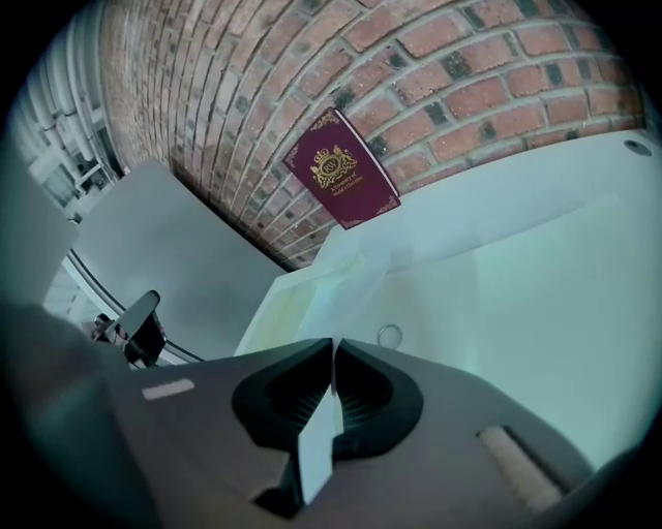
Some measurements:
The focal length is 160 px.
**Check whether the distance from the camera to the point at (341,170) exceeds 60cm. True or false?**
False.

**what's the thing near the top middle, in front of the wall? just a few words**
a maroon book

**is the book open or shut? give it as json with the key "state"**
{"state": "shut"}

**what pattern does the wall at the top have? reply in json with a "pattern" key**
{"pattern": "brick"}

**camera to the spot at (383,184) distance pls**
26cm.

